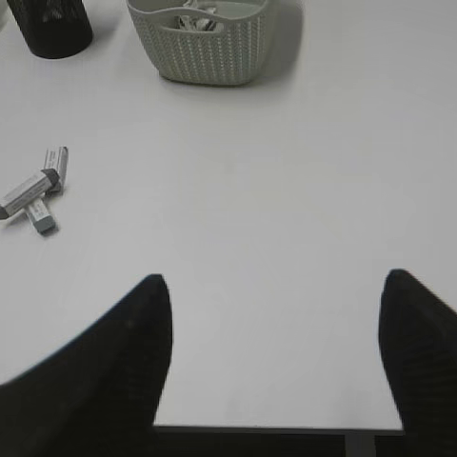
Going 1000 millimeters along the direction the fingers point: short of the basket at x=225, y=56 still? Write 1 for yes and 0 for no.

0

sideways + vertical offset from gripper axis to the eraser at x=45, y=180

199 millimeters to the left, 73 millimeters down

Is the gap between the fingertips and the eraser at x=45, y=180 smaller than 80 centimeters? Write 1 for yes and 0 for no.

1

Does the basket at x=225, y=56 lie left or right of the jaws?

Left

